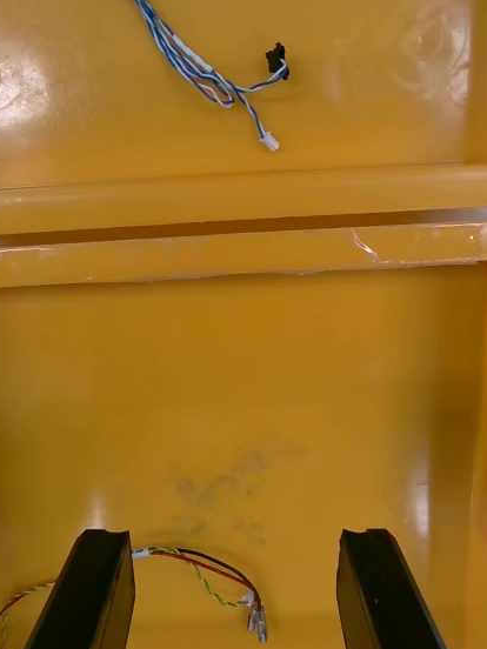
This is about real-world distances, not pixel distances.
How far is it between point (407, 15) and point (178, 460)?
0.828 ft

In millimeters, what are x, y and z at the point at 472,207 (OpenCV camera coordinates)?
(84, -43, 169)

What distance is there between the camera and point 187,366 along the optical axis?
0.251 m

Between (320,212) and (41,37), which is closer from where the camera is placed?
(320,212)

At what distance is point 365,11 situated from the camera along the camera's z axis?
0.208 meters

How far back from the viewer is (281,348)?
0.819 ft

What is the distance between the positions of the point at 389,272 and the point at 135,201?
0.451 feet

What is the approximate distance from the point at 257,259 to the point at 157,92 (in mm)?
105

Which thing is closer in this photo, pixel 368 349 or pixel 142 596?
pixel 368 349

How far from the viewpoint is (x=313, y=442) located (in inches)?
10.41

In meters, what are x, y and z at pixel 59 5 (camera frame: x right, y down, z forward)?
(-0.083, -0.145, 0.205)

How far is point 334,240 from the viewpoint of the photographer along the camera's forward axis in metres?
0.171

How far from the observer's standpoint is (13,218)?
16.8 cm

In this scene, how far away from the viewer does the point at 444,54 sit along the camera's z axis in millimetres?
214

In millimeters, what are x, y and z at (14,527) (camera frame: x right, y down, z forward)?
(-137, 122, 276)

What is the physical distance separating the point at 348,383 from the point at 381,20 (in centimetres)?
17.8

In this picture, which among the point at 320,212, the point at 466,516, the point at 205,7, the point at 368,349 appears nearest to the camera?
the point at 320,212

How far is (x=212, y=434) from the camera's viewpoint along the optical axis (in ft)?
0.859

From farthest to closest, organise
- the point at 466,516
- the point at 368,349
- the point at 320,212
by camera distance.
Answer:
1. the point at 466,516
2. the point at 368,349
3. the point at 320,212

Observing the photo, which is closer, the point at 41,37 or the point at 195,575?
the point at 41,37

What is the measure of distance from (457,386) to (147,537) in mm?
200

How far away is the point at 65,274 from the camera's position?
17.3 cm

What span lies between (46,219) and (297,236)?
9.2cm
